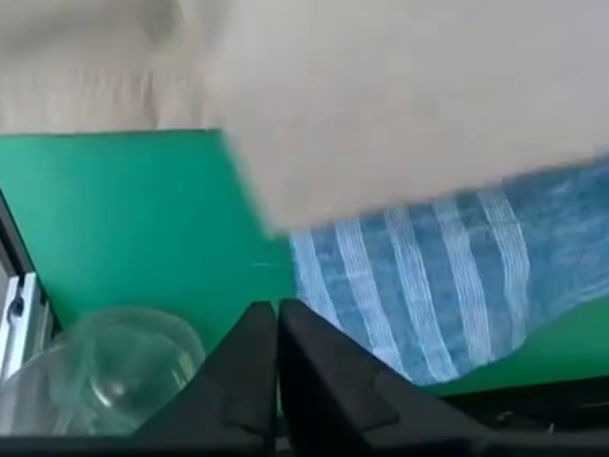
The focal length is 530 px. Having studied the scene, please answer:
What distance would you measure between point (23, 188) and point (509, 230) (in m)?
0.226

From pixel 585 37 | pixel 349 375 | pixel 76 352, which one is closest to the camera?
pixel 349 375

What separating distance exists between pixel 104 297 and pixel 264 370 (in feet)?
0.709

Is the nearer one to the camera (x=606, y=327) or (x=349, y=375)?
(x=349, y=375)

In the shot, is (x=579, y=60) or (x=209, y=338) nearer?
(x=579, y=60)

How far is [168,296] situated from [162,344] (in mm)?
24

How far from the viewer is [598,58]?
186mm

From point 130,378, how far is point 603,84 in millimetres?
230

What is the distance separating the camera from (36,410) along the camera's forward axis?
9.36 inches

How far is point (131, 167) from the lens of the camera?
0.237 meters

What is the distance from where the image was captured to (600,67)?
0.187 meters

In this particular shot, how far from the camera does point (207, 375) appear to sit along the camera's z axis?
0.068m

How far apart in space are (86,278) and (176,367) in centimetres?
6.7

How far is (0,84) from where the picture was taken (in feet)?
0.731

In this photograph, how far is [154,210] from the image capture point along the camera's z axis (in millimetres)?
242

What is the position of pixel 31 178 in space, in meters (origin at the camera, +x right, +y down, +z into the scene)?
(-0.137, -0.025, 0.246)

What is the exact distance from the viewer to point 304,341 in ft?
0.267

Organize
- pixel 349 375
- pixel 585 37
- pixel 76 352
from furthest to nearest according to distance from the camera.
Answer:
pixel 76 352, pixel 585 37, pixel 349 375

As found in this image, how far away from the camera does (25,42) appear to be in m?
0.214

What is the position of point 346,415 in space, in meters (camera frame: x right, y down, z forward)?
(0.005, 0.022, 0.062)

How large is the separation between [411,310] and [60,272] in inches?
6.95

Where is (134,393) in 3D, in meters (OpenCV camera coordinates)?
(-0.085, 0.082, 0.251)
